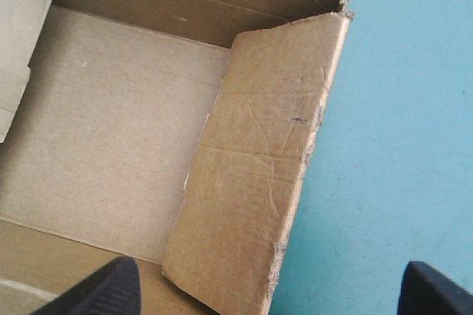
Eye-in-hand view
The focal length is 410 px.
<question>How far is it, along the gripper's heading, from the fingertips to the box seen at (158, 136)?</question>
<answer>19.8 centimetres.</answer>
<question>How should I move, left or right, to get my gripper in line with the box?</question>
<answer>Left.</answer>
